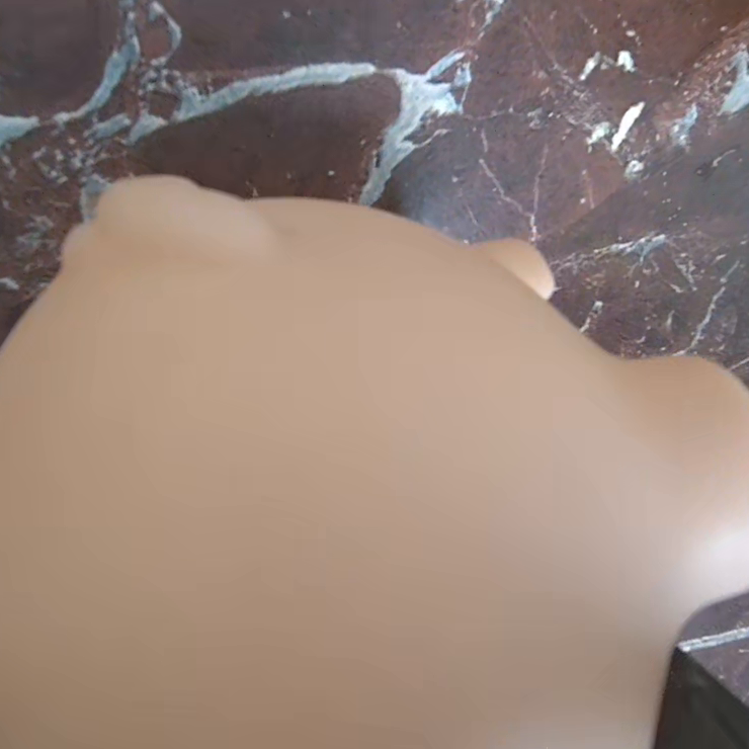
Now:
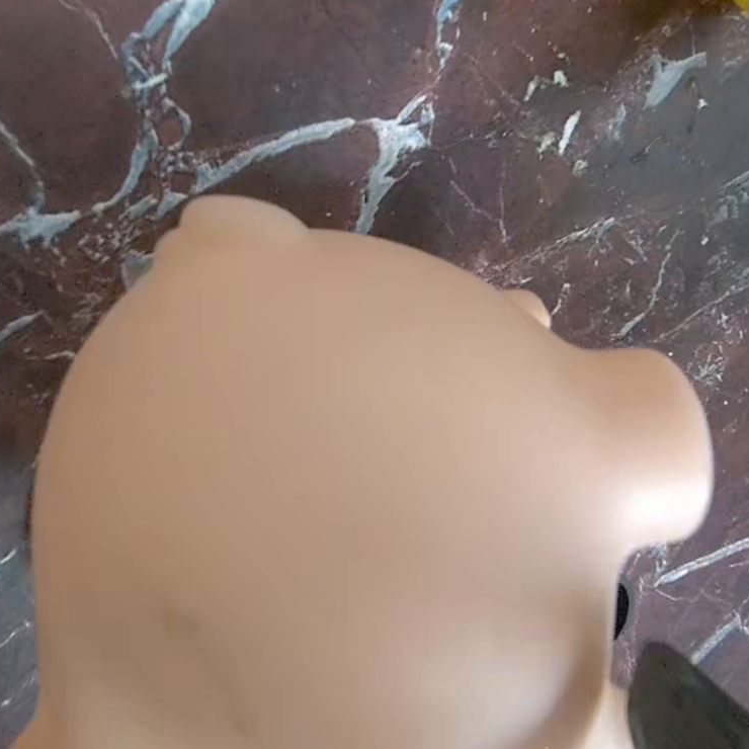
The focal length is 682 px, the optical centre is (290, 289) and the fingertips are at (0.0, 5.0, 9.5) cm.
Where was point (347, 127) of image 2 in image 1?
[366, 74]
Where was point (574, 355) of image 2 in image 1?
[634, 370]
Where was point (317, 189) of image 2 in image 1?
[321, 142]
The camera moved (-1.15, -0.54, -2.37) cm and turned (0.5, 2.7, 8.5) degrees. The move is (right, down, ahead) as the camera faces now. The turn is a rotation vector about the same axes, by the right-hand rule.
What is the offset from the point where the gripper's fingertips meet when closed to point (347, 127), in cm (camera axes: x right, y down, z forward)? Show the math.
Same point in image 1: (366, 74)
Lens distortion: small
Without the rotation = (366, 74) rotated by (-0.5, -2.7, -8.5) degrees = (302, 75)
Disparity in y = 75 - 127 = -52 px
Pixels from centre = 75 - 289 = -214 px
Depth = (focal length * move down - pixels from centre * move ahead) / disparity = (682 * (-0.54) - (-214) * (-2.37)) / (-52) = (-368.28 - 507.18) / (-52) = -875.46 / (-52) = 16.8 cm
Right of the camera ~ 1.4 cm
Down from the camera ~ -3.8 cm
Offset = (right, down, depth) - fingertips = (1.4, -3.8, 16.8) - (0.0, 5.0, 9.5) = (1.4, -8.8, 7.3) cm
Between the fingers? no
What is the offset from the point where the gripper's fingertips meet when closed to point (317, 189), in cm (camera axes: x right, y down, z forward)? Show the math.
Same point in image 1: (321, 142)
Lens distortion: small
Without the rotation = (321, 142) rotated by (-0.5, -2.7, -8.5) degrees = (267, 148)
Disparity in x = 267 - 317 = -50 px
Pixels from centre = 267 - 290 = -23 px
Depth = (focal length * move right - pixels from centre * move ahead) / disparity = (682 * (-1.15) - (-23) * (-2.37)) / (-50) = (-784.3 - 54.51) / (-50) = -838.81 / (-50) = 16.8 cm
Right of the camera ~ 0.7 cm
Down from the camera ~ -2.3 cm
Offset = (right, down, depth) - fingertips = (0.7, -2.3, 16.8) - (0.0, 5.0, 9.5) = (0.7, -7.3, 7.3) cm
Between the fingers? no
